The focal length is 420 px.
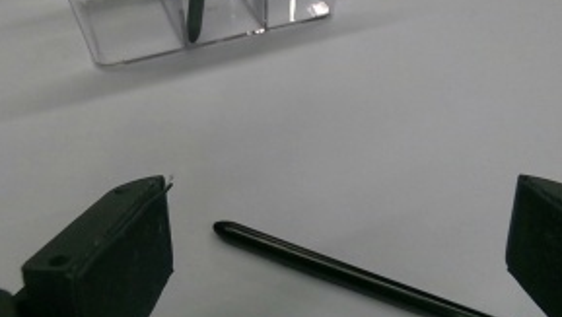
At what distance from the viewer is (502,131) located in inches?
7.40

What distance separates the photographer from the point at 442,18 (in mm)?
237

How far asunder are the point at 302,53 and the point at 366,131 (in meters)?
0.057

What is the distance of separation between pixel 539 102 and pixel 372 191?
0.104m

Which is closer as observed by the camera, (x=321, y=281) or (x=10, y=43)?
(x=321, y=281)

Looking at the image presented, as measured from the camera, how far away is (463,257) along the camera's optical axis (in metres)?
0.150

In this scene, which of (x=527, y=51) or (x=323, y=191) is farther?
(x=527, y=51)

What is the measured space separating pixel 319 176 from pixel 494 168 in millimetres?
75

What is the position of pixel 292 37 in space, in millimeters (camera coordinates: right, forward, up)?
(6, 221, 63)

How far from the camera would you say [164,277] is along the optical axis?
3.71 inches

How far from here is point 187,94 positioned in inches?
7.61

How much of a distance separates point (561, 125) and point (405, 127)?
7.5 cm

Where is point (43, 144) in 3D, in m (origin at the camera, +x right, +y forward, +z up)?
(-0.096, 0.173, 0.005)

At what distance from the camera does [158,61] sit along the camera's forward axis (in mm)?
205

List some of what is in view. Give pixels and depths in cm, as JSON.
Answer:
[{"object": "black pen", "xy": [370, 282], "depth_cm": 13.9}]

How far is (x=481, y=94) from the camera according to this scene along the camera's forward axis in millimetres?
202

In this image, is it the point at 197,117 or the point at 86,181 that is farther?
the point at 197,117

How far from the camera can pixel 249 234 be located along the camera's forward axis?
148 mm
